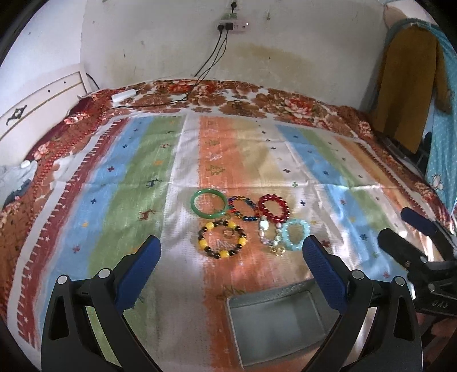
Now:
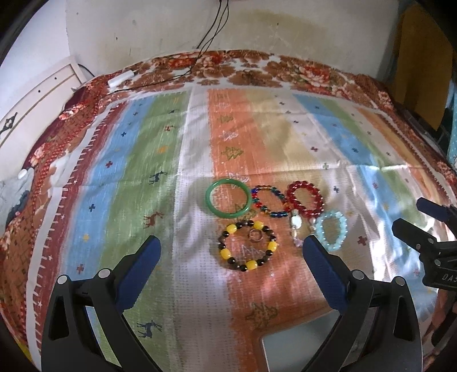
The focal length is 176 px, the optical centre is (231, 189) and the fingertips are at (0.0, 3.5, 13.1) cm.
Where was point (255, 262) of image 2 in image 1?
[227, 252]
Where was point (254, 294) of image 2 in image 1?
[225, 277]
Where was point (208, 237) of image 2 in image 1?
[190, 230]
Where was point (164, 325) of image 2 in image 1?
[147, 297]
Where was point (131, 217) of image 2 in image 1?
[128, 211]
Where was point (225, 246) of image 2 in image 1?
[203, 238]
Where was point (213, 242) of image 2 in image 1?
[194, 234]
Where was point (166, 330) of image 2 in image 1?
[148, 301]
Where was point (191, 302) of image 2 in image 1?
[171, 280]
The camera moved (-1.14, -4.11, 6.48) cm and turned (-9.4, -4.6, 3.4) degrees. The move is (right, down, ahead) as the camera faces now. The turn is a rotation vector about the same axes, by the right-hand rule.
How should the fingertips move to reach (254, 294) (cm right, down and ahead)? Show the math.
In image 1: (225, 277)
Lens distortion: too large to triangulate
Depth ≈ 19.1 cm
Right of the camera ≈ 2.9 cm
Down from the camera ≈ 13.1 cm
From the fingertips = (right, down, depth) - fingertips = (2.9, 13.1, 19.1) - (0.0, 3.5, 13.1) = (2.9, 9.6, 6.0) cm
Between the fingers? no
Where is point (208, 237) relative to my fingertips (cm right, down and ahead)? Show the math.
In image 1: (190, 230)
Lens distortion: small
With the camera's turn undone = (190, 230) rotated by (9.4, 4.6, -3.4) degrees = (207, 202)
Shift in y = 202 - 237 = -35 px
Pixels from centre = 202 - 189 = 13 px
Depth = (focal length * move down - pixels from centre * move ahead) / shift = (176 * (-4.11) - 13 * 6.48) / (-35) = (-723.36 - 84.24) / (-35) = -807.6 / (-35) = 23.1 cm
Right of the camera ≈ -3.1 cm
Down from the camera ≈ 6.6 cm
From the fingertips = (right, down, depth) - fingertips = (-3.1, 6.6, 23.1) - (0.0, 3.5, 13.1) = (-3.1, 3.1, 10.0) cm
Between the fingers? no
